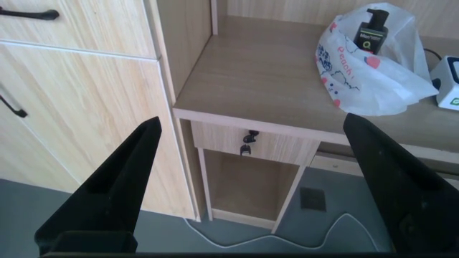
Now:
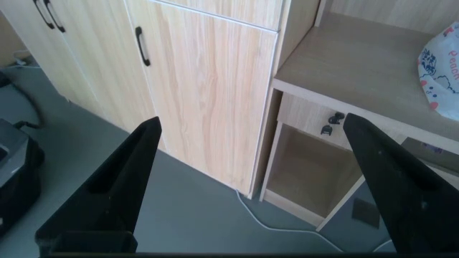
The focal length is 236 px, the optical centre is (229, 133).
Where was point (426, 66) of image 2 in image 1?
[323, 61]
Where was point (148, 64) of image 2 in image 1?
[23, 114]
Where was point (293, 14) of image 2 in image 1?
[172, 35]
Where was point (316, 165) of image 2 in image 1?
[257, 168]
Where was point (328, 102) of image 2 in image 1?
[237, 122]
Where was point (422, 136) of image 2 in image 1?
[333, 138]
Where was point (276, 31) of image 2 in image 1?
[155, 59]
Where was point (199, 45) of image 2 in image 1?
[75, 86]
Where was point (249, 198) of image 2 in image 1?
[199, 221]
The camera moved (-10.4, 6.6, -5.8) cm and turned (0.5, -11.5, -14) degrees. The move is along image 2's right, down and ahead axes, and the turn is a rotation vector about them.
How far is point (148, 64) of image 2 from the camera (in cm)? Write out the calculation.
In image 1: (23, 114)
Lens distortion: small
Corrected for the turn = (23, 114) rotated by (-0.5, 11.5, 14) degrees = (103, 81)
Shift in x = 103 - 148 = -45 px
Pixels from centre = 103 - 229 = -126 px
Depth = (focal length · move right - pixels from centre · move ahead) / shift = (236 · (-10.4) - (-126) · (-5.8)) / (-45) = (-2454.4 - 730.8) / (-45) = -3185.2 / (-45) = 70.8 cm
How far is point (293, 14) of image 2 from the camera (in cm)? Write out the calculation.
In image 1: (172, 35)
Lens distortion: small
Corrected for the turn = (172, 35) rotated by (-0.5, 11.5, 14) degrees = (244, 34)
Shift in x = 244 - 293 = -49 px
Pixels from centre = 244 - 229 = 15 px
Depth = (focal length · move right - pixels from centre · move ahead) / shift = (236 · (-10.4) - 15 · (-5.8)) / (-49) = (-2454.4 - (-87)) / (-49) = -2367.4 / (-49) = 48.3 cm
